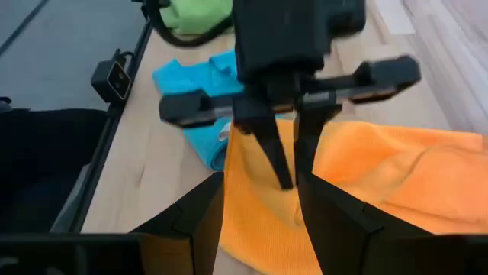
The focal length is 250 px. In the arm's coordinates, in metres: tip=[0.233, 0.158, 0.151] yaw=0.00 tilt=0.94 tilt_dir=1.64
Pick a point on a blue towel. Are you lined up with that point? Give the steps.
Blue towel: at (210, 76)
Spot straight below the gripper: (269, 245)
Error right in the image ≈ -0.075 m
Error up in the image ≈ 0.245 m
Image right, in the arm's axes = (cos(yaw), sin(yaw)) = (cos(0.00), sin(0.00)) = (1.000, 0.000)
Image up, in the arm's axes = (-sin(yaw), cos(yaw)) = (0.000, 1.000)
Move = error right * image right + error up * image up = -0.075 * (1.000, 0.000) + 0.245 * (0.000, 1.000) = (-0.075, 0.245) m
New position = tip + move = (0.233, 0.158) + (-0.075, 0.245) = (0.158, 0.403) m
Length of the move = sqrt((-0.075)^2 + 0.245^2) = 0.256 m
Lined up (within 0.02 m)? 0.256 >= 0.02, so no
